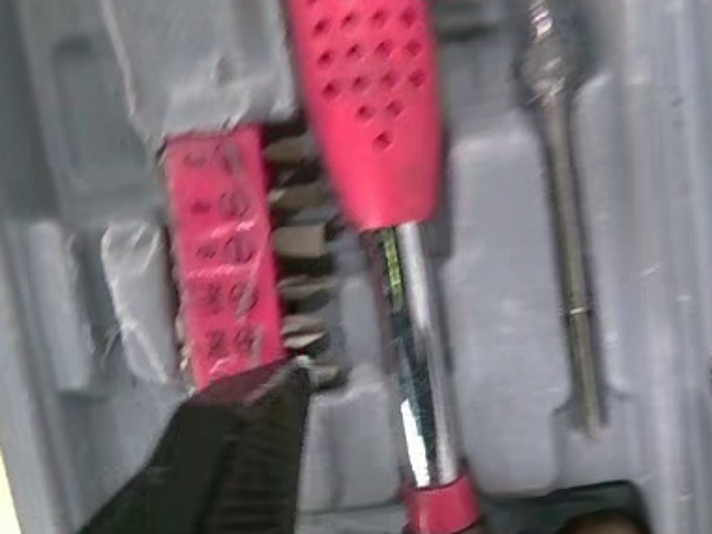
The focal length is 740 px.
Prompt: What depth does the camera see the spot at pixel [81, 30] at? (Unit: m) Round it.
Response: about 0.14 m

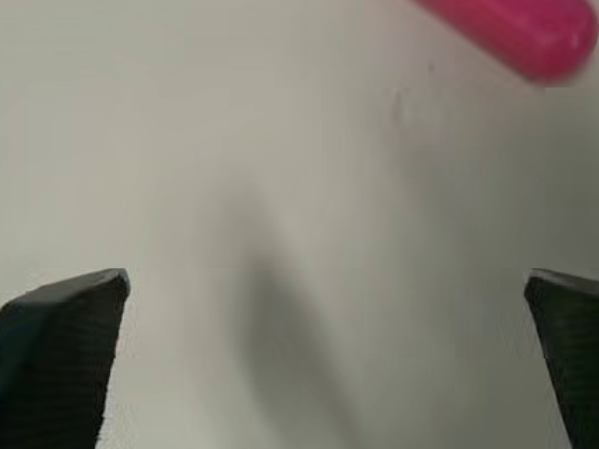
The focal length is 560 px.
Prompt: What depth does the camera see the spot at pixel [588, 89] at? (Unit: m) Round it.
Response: about 0.16 m

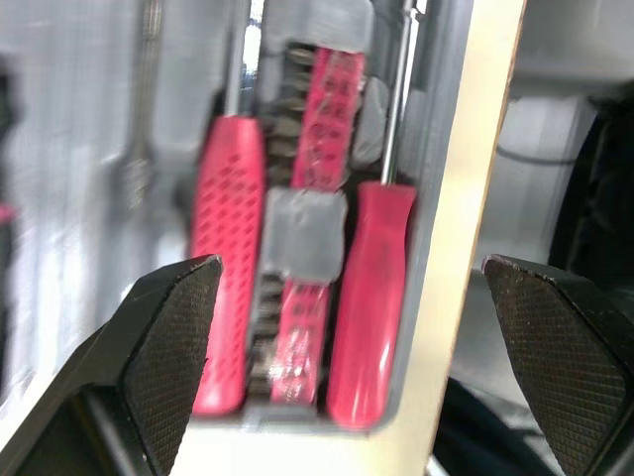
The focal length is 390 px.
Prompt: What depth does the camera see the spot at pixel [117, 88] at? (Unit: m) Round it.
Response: about 0.12 m

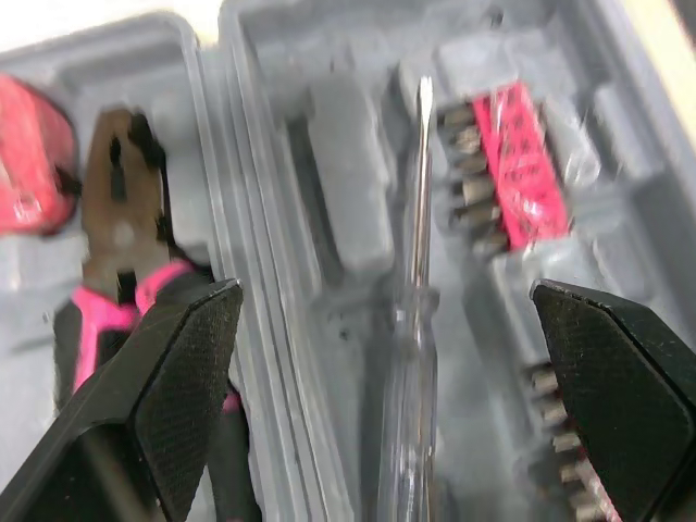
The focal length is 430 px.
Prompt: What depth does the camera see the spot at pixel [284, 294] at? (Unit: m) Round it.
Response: about 0.12 m

